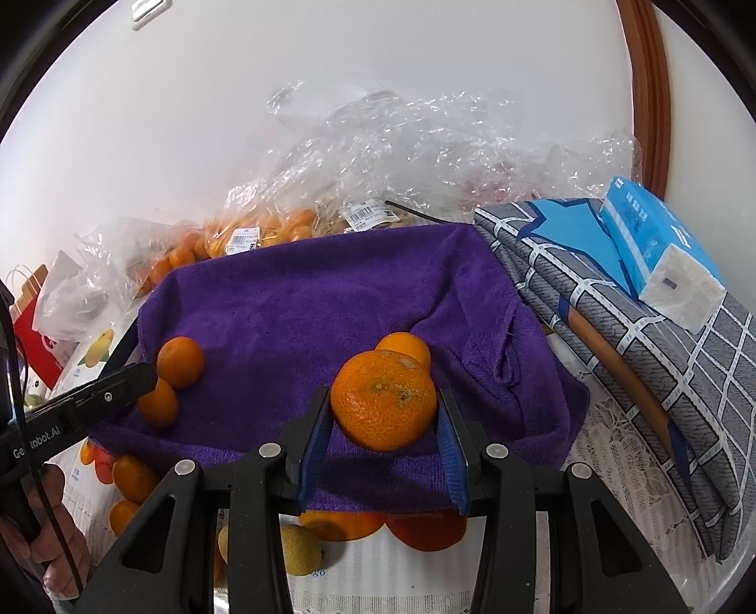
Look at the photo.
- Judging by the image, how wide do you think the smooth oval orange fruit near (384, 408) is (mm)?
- 39 mm.
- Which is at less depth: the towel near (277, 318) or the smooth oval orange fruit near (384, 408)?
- The smooth oval orange fruit.
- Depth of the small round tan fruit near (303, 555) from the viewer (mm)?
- 89 mm.
